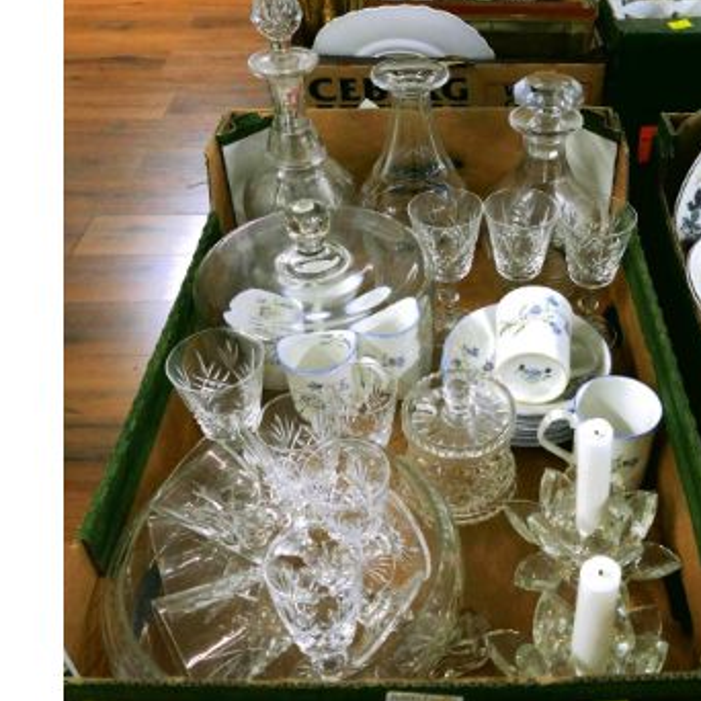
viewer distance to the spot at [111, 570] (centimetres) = 106
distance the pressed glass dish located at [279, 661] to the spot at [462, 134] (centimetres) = 63
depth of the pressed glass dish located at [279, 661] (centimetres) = 103
